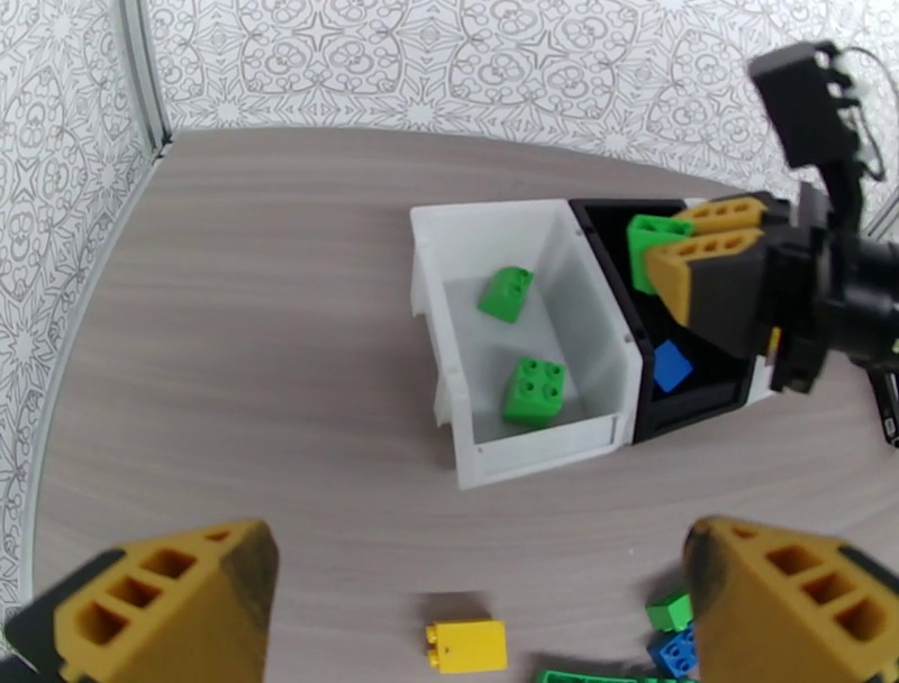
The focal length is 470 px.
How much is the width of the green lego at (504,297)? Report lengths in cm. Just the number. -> 3.2
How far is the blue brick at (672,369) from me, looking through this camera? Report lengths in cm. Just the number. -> 33.2
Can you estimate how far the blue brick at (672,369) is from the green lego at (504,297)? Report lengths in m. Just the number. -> 0.140
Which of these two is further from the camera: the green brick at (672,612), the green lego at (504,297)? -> green lego
